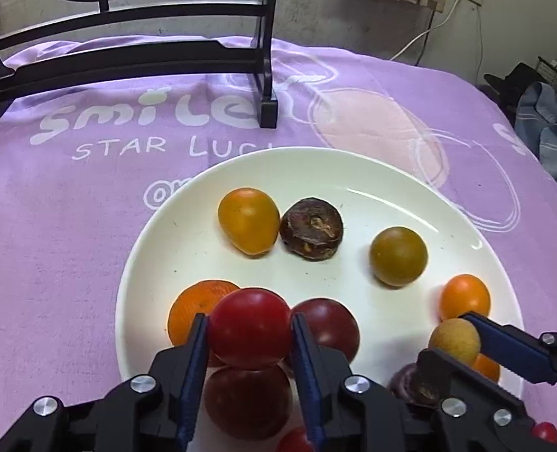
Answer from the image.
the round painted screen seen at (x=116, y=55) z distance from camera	29.3 cm
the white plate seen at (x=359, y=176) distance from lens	25.3 cm
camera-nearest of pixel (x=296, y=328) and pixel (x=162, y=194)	pixel (x=296, y=328)
